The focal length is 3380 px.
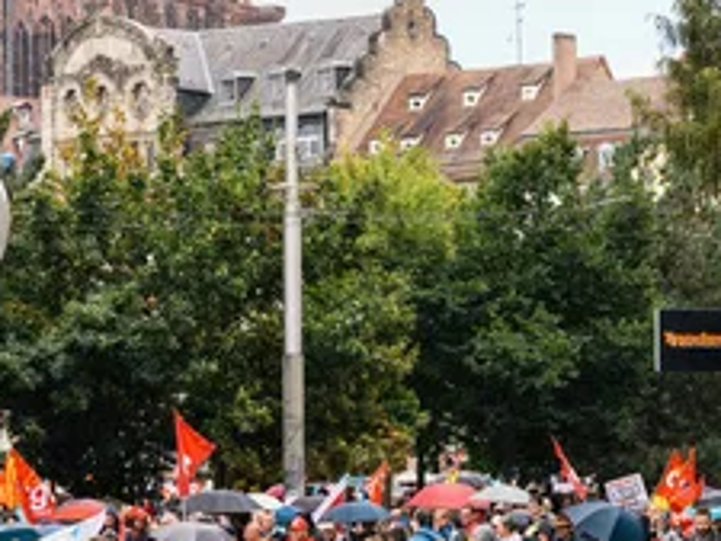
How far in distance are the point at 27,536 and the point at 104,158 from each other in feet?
85.0

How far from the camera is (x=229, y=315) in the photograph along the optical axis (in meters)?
60.4

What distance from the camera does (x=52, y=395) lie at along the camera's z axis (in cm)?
5800

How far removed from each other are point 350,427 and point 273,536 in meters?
29.8

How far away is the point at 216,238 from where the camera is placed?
60510 mm

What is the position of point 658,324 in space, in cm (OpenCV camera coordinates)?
(299, 55, 3407)

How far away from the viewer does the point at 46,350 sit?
2268 inches

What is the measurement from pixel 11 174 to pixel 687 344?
147 ft

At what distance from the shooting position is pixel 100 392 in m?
58.7

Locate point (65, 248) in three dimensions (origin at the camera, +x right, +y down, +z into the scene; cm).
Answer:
(-528, -40, 6045)

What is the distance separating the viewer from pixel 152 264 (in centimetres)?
5989

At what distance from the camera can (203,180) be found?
62.2 metres

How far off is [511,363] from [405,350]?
906 centimetres

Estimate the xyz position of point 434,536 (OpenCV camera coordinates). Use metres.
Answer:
(0.85, 3.07, 39.18)

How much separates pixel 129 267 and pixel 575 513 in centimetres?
2799

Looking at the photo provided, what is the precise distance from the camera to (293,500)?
149 feet

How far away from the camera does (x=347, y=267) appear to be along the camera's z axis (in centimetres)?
6642

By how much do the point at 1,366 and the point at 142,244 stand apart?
450cm
